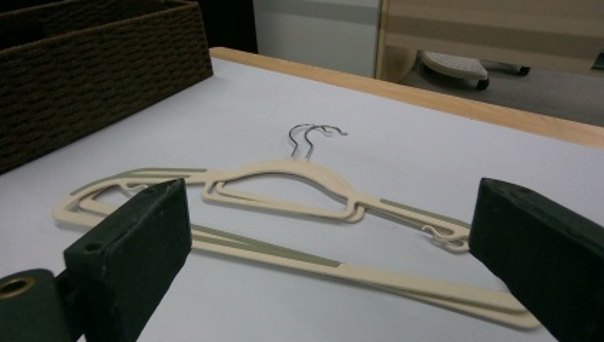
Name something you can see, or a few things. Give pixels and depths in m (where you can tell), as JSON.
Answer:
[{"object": "dark wicker basket", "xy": [91, 64], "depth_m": 0.399}, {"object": "stacked hangers", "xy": [285, 185]}]

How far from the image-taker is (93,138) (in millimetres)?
418

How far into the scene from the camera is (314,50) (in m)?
1.668

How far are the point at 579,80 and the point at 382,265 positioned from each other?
2204 mm

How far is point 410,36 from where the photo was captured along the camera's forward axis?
1407 millimetres

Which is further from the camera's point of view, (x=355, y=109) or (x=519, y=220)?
(x=355, y=109)

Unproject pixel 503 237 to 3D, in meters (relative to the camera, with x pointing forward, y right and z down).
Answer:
(0.080, 0.052, 0.017)

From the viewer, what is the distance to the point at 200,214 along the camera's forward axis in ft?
0.984

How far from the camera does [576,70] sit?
1.127 metres

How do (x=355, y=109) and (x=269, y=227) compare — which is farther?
(x=355, y=109)

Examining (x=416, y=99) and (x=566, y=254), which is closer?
(x=566, y=254)

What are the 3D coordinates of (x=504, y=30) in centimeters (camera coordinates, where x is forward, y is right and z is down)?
(118.6, 78.6, -54.1)

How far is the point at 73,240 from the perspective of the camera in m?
0.283

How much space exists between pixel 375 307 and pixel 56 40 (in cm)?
44.7

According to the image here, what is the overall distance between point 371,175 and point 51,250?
310 mm

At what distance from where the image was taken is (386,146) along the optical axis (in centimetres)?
36.7

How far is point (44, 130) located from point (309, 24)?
4.753 feet

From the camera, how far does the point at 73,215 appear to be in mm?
304
